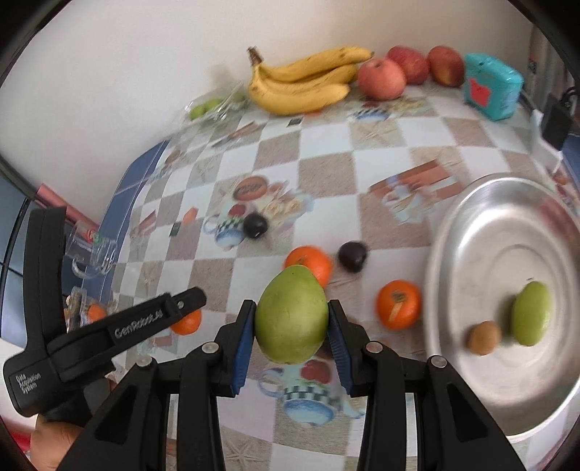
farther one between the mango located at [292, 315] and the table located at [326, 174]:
the table
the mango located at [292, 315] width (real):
3.6cm
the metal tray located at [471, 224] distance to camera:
14.5cm
